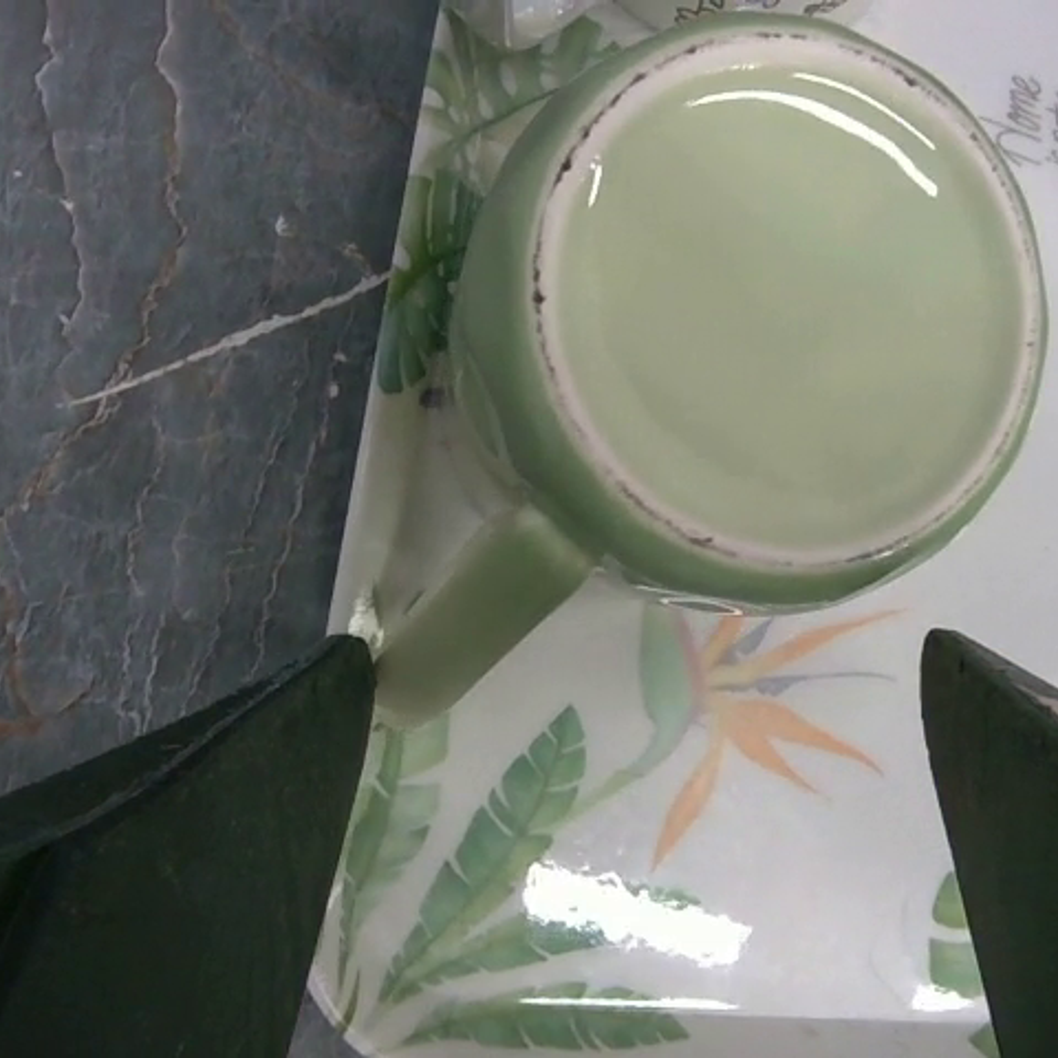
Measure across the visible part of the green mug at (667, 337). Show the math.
Physical span ≈ 7.1 cm
Opposite edges: (591, 70), (745, 611)
Span in the image = √((745 − 591)² + (611 − 70)²) = 562 px
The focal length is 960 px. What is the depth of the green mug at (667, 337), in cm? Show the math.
Distance from the camera = focal length × physical span / span in the image = 960 × 7.1 / 562 = 12.1 cm
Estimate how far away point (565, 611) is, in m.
0.205
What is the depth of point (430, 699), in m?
0.151
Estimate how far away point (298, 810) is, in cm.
11.7
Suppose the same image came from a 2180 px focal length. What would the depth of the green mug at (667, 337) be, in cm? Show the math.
Distance from the camera = focal length × physical span / span in the image = 2180 × 7.1 / 562 = 27.5 cm
